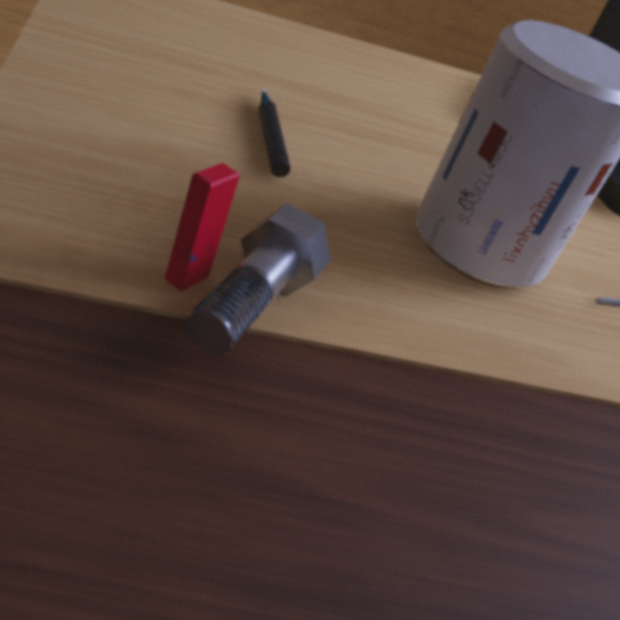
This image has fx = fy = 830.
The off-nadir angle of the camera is 52 deg.
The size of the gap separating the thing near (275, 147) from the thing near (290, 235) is 6.7 cm.
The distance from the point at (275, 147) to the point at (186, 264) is 12.6 cm.
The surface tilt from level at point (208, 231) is 90 deg.
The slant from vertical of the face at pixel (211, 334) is 0 deg.
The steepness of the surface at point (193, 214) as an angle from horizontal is 90 deg.
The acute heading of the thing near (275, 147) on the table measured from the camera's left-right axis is 81 deg.
